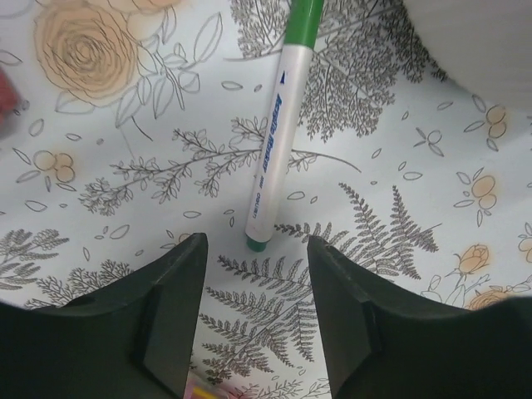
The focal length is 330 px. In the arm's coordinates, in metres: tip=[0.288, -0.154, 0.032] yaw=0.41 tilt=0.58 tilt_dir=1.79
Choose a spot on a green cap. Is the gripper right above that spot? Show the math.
Green cap: at (305, 14)
Going straight down, the gripper lands at: (253, 231)
Error right in the picture ~ 0.020 m
Error up in the picture ~ 0.095 m
Picture right, in the arm's axes = (cos(yaw), sin(yaw)) = (cos(0.41), sin(0.41)) = (0.917, 0.399)
Picture up, in the arm's axes = (-sin(yaw), cos(yaw)) = (-0.399, 0.917)
Move = error right * picture right + error up * picture up = 0.020 * (0.917, 0.399) + 0.095 * (-0.399, 0.917) = (-0.020, 0.095) m
Target = tip + move = (0.288, -0.154) + (-0.020, 0.095) = (0.268, -0.059) m
Length of the move = sqrt((-0.020)**2 + 0.095**2) = 0.097 m
Lined up (within 0.02 m)? 0.097 >= 0.02, so no
